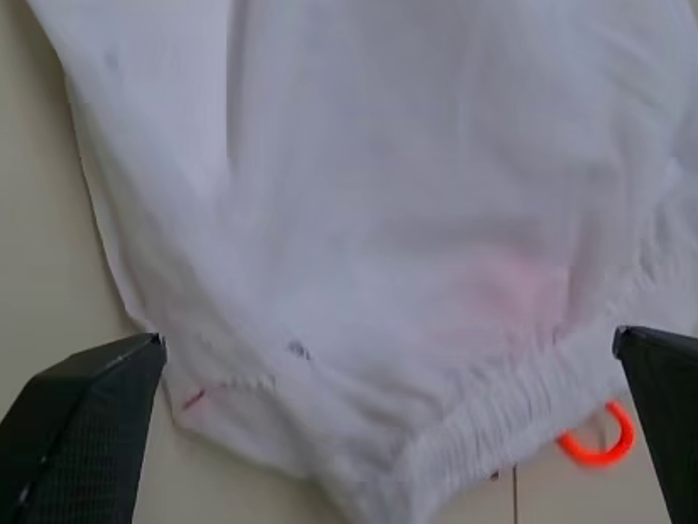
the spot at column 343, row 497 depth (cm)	16
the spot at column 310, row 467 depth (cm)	16
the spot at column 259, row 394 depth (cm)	15
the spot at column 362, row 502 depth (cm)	17
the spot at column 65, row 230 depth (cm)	14
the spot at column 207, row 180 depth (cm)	16
